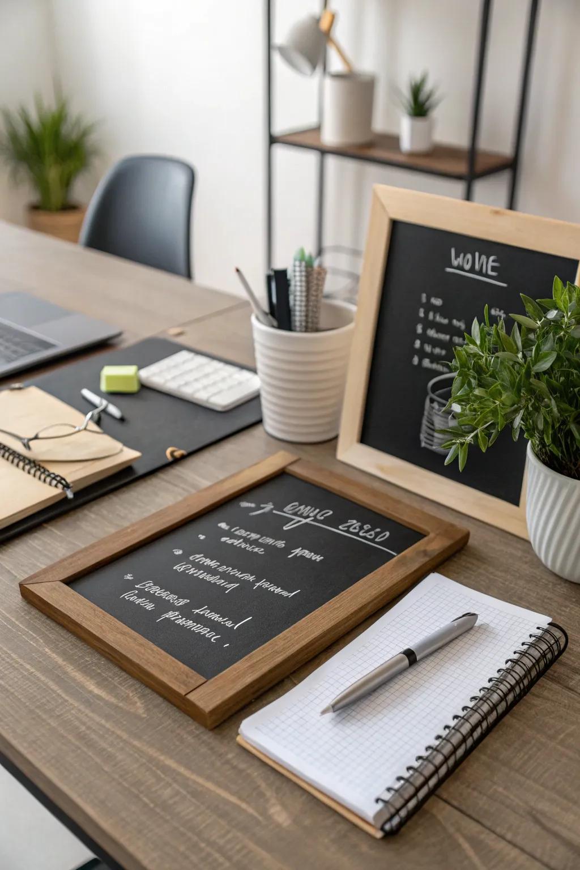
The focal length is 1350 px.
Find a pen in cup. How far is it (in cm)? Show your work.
Position in the image: (255, 302)
Opposite edges: (235, 266), (269, 325)
Apparent span = sqrt((269 - 235)**2 + (325 - 266)**2) = 68 px
Physical span ~ 6.1 cm
Distance from the camera = focal length * physical span / apparent span = 1350 * 6.1 / 68 = 121.1 cm
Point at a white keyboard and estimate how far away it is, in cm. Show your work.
Position in the image: (201, 380)
Opposite edges: (139, 370), (259, 389)
Apparent span = sqrt((259 - 139)**2 + (389 - 370)**2) = 121 px
Physical span ~ 11.9 cm
Distance from the camera = focal length * physical span / apparent span = 1350 * 11.9 / 121 = 132.8 cm
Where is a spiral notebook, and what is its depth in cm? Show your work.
Position in the image: (407, 707)
Opposite edges: (290, 777), (542, 615)
Apparent span = sqrt((542 - 290)**2 + (777 - 615)**2) = 300 px
Physical span ~ 20.4 cm
Distance from the camera = focal length * physical span / apparent span = 1350 * 20.4 / 300 = 91.8 cm
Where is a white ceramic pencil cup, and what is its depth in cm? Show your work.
Position in the image: (303, 376)
Opposite edges: (288, 440), (323, 299)
Apparent span = sqrt((323 - 288)**2 + (440 - 299)**2) = 145 px
Physical span ~ 12.9 cm
Distance from the camera = focal length * physical span / apparent span = 1350 * 12.9 / 145 = 120.1 cm
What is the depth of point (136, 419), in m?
1.260
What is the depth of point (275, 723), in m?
0.915
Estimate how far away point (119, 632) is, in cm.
97.2
